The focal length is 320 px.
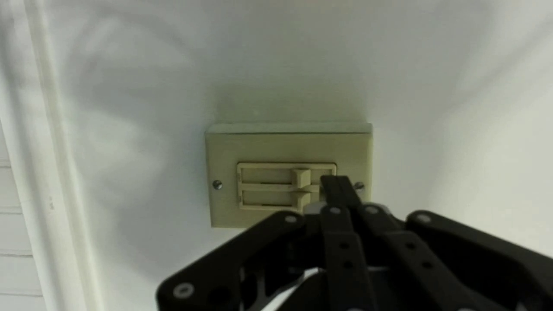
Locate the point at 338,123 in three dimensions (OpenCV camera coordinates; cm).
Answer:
(4.5, -2.5, 23.8)

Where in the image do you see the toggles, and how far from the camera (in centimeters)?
(301, 177), 20.1 centimeters

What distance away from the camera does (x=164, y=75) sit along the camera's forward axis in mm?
248

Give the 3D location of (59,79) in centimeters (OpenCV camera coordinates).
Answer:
(-17.8, -6.3, 25.9)

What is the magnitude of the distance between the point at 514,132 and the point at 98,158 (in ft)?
1.081

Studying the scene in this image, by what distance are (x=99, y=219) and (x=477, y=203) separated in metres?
0.322

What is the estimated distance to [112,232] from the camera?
0.957 ft

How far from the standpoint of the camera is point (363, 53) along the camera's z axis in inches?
8.97

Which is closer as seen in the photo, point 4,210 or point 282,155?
point 282,155

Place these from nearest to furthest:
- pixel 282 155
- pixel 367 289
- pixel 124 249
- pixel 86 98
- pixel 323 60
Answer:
1. pixel 367 289
2. pixel 282 155
3. pixel 323 60
4. pixel 86 98
5. pixel 124 249

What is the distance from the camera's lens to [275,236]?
10.8 cm

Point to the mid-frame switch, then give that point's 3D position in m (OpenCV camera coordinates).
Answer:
(278, 176), at (0.000, 0.013, 0.213)

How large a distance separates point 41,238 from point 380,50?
1.082 ft

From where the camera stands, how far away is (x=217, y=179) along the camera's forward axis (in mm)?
221

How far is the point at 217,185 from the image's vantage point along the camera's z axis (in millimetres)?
221

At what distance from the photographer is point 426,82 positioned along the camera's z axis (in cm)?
22.8

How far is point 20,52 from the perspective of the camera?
247 mm

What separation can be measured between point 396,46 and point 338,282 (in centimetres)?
19.4

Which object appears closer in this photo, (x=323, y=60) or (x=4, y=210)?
(x=323, y=60)
